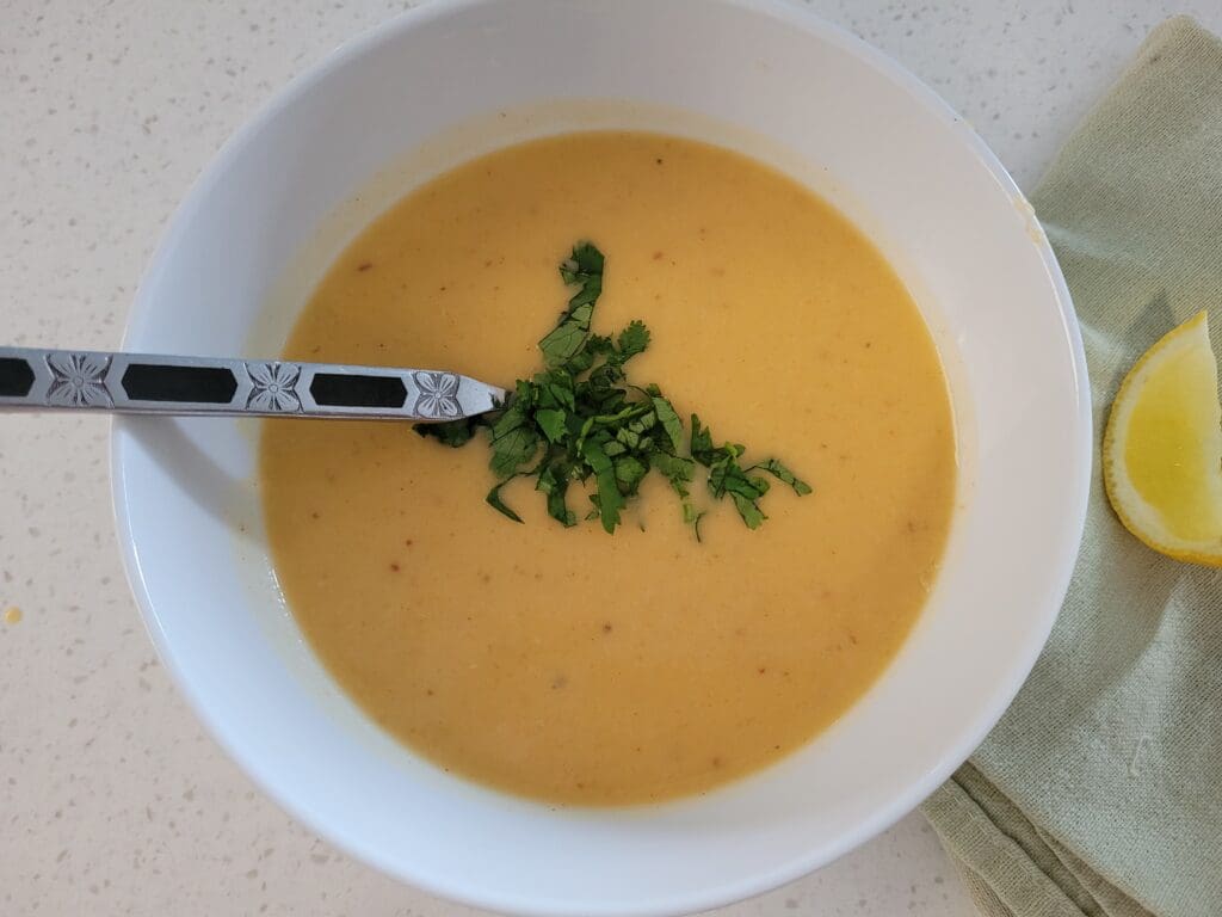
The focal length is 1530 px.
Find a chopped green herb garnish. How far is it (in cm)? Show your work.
Pixel: (603, 425)
Opposite edges: (518, 382), (801, 496)
Apparent size = √((801 − 518)² + (496 − 382)²) = 305 px
Actual size ≈ 5.7 cm
Depth = focal length × actual size / apparent size = 1530 × 5.7 / 305 = 28.6 cm
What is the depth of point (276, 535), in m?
0.29
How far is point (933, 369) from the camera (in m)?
0.30
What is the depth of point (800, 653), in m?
0.29
